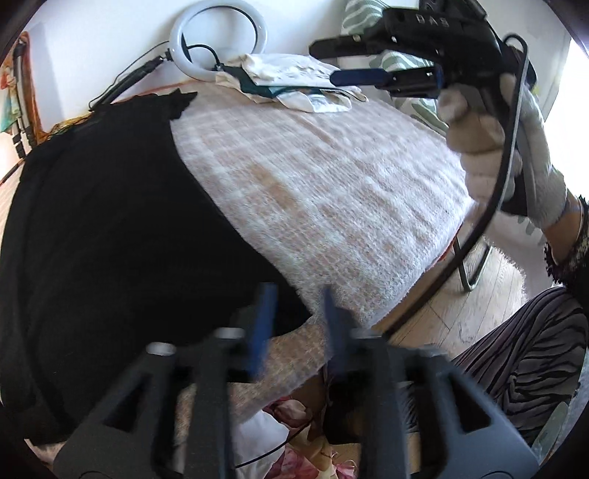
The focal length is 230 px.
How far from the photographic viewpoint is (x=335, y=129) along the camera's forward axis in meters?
0.313

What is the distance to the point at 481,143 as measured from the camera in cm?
11.4

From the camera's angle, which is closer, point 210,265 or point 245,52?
point 210,265

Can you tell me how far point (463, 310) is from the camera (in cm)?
58.3

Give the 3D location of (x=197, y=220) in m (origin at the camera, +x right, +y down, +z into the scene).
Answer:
(-0.075, -0.010, 0.165)

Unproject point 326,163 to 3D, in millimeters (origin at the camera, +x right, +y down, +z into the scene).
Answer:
(36, -80, 249)

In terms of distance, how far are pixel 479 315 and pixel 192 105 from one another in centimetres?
101.3

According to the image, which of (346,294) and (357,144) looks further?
(357,144)

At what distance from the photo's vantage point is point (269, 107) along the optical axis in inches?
13.23

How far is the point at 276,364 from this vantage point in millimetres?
119

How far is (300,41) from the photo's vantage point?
0.528 meters

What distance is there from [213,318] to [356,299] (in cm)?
9.7

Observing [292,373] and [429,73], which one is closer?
[292,373]

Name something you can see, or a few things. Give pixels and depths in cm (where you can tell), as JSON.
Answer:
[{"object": "checked bedspread", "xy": [331, 192], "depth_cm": 21.8}, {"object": "striped skirt", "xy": [515, 361]}, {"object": "black garment", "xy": [110, 228], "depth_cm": 14.5}]

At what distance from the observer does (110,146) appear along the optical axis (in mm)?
213

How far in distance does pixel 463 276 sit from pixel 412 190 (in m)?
0.598

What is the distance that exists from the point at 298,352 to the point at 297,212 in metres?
0.114

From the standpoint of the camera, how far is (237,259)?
15.1 cm
